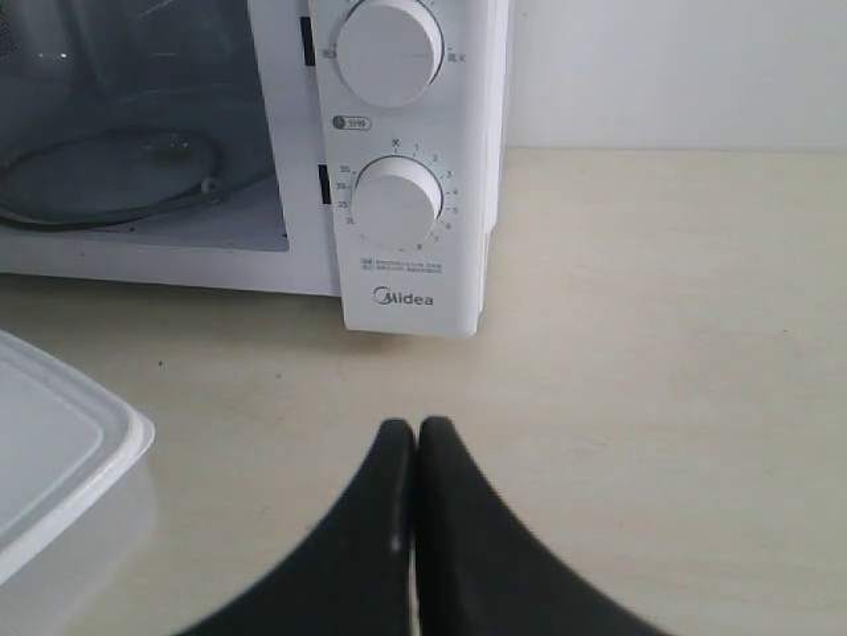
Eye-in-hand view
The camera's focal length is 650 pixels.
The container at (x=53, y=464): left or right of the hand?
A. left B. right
A
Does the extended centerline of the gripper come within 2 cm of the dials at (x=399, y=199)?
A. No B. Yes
B
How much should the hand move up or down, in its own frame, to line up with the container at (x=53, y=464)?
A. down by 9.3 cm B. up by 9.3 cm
A
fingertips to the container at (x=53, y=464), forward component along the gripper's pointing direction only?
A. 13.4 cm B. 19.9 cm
A
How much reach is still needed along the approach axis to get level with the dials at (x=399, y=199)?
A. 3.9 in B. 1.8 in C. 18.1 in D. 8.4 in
D
